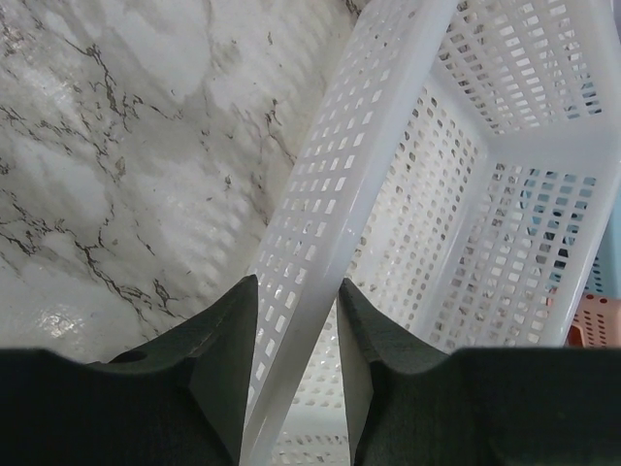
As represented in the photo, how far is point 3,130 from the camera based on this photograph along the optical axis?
149 millimetres

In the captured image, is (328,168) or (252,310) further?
(328,168)

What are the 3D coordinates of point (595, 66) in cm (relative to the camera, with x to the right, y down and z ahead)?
(17.5, -10.6, 23.3)

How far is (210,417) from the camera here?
81mm

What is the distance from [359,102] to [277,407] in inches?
5.55

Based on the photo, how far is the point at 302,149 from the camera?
23.5 centimetres

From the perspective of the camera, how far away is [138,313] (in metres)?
0.195

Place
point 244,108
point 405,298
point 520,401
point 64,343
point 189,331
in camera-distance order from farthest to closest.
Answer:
1. point 405,298
2. point 244,108
3. point 64,343
4. point 189,331
5. point 520,401

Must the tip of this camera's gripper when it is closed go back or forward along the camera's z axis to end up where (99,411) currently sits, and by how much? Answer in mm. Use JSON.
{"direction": "back", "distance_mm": 103}

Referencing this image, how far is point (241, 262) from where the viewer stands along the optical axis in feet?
0.742

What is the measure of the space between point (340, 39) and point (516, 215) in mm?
215

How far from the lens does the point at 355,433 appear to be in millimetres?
84

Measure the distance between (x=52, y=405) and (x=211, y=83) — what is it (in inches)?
7.31

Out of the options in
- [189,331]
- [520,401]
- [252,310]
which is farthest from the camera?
[252,310]

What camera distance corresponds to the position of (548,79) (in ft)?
0.850

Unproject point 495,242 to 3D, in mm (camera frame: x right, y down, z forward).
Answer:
(162, 4, 338)

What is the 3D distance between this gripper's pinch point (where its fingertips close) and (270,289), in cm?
3.8

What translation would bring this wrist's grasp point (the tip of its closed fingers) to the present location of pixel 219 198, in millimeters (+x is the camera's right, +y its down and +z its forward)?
(-45, -40, 61)

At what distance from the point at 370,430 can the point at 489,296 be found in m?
0.296

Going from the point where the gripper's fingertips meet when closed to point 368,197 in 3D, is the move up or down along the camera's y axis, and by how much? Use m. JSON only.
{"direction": "up", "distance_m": 0.034}

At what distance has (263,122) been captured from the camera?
0.713ft

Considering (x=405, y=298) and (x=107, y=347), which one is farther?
(x=405, y=298)

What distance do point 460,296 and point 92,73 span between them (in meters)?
0.313

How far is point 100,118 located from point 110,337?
0.105 m

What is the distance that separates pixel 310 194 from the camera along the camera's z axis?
0.192 m

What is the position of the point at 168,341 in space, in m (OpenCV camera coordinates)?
(-0.033, 0.023, 0.085)

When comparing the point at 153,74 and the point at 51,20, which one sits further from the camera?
the point at 153,74
